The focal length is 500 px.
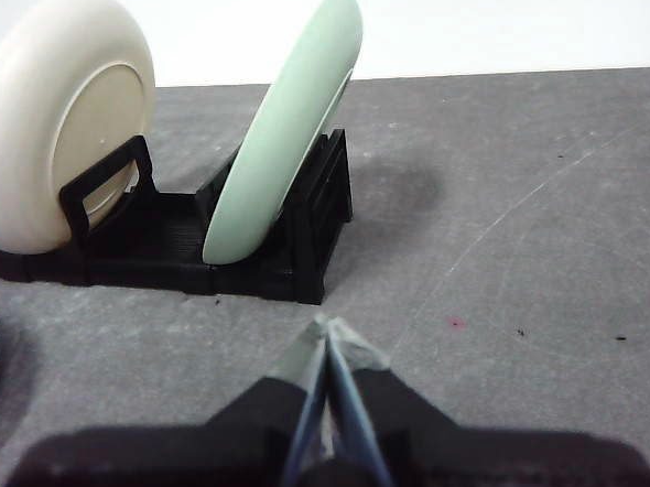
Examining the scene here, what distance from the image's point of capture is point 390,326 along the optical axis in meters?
0.307

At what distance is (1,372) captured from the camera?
12.15 inches

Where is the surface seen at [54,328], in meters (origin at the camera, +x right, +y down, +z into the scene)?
(-0.182, 0.058, 0.339)

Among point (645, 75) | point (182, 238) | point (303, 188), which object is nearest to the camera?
point (303, 188)

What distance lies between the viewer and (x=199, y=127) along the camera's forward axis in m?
0.654

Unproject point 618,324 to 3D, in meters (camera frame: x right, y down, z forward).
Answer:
(0.170, 0.047, 0.289)

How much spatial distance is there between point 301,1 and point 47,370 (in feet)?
2.017

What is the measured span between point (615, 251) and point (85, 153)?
37.9 cm

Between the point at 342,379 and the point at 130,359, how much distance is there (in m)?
0.244

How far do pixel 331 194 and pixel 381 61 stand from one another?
0.465 metres

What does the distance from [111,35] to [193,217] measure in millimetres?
162

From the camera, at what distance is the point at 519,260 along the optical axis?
1.139 feet

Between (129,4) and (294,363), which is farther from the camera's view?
(129,4)

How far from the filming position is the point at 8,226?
316 millimetres

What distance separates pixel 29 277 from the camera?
1.271 ft

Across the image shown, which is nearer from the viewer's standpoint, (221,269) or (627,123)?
(221,269)

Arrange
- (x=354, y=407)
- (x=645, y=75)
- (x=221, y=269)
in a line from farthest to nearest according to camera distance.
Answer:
(x=645, y=75), (x=221, y=269), (x=354, y=407)

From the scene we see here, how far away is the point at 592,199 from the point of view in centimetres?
40.2

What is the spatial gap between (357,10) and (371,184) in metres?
0.198

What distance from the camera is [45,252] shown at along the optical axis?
372mm

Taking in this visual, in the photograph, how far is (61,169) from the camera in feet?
1.094

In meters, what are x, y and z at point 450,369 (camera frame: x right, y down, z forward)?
(0.069, 0.069, 0.274)
